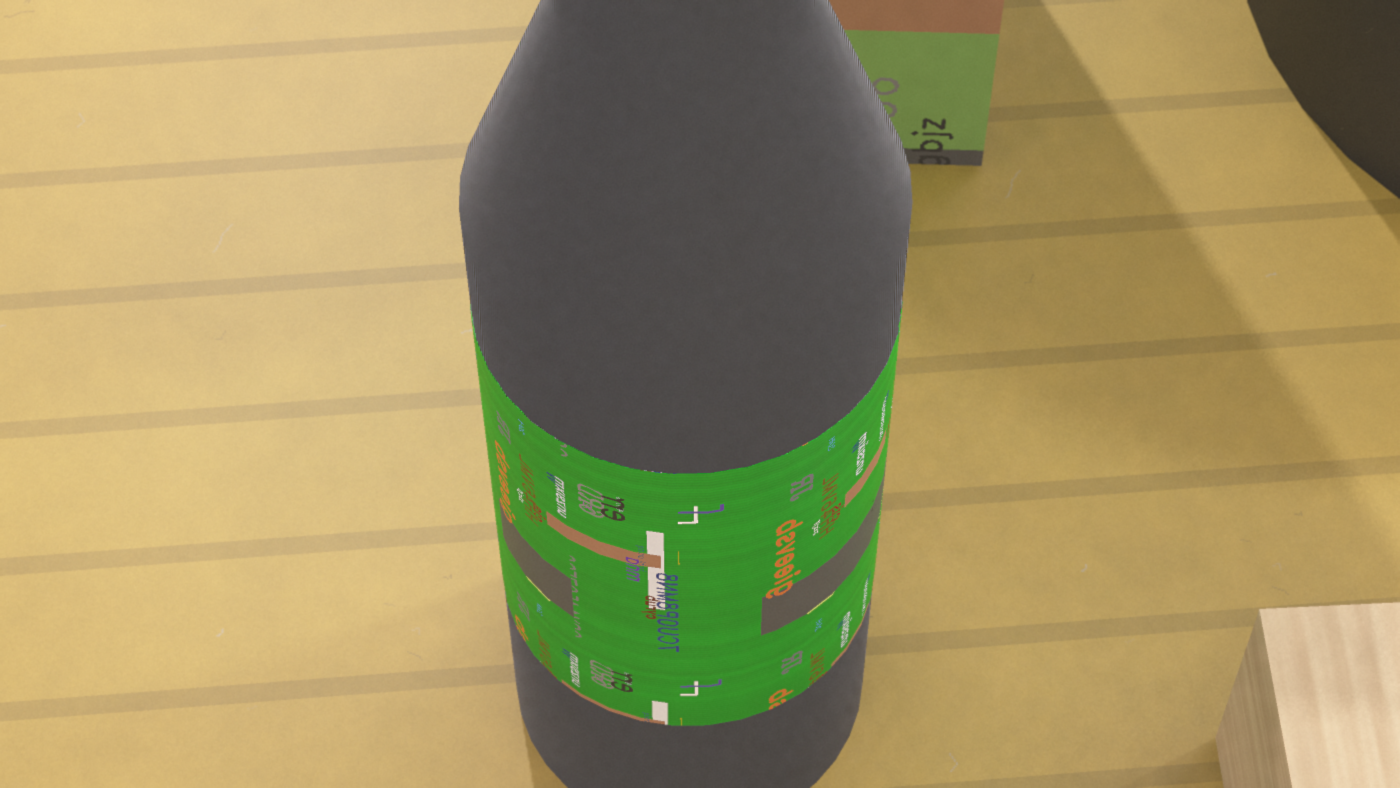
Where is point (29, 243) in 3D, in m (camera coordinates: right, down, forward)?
(-0.128, -0.029, 0.539)

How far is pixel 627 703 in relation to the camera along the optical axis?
0.436 meters

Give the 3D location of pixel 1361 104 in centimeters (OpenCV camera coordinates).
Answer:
(12.6, -5.5, 53.6)

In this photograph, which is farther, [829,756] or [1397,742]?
[829,756]

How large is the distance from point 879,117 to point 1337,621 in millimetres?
132

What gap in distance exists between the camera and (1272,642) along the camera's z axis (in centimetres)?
44.1

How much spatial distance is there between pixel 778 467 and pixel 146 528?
167 millimetres

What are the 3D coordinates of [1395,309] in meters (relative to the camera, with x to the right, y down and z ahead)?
(0.131, -0.016, 0.531)

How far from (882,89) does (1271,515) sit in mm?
107

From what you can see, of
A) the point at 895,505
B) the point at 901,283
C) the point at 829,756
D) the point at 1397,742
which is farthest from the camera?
the point at 895,505

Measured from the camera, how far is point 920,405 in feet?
1.702

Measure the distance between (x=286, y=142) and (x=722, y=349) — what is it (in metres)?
0.219

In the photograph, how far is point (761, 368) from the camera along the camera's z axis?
358mm

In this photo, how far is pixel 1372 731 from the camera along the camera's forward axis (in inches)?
17.02

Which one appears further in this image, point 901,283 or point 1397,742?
point 1397,742

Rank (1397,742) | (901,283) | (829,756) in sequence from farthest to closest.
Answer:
(829,756), (1397,742), (901,283)

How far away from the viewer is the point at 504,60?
56.4 centimetres

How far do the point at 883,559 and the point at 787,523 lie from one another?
110mm

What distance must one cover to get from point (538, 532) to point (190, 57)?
0.196m

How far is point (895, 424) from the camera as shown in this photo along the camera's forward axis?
0.517 metres

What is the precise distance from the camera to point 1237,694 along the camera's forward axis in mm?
463

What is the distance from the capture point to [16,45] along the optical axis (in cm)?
56.6
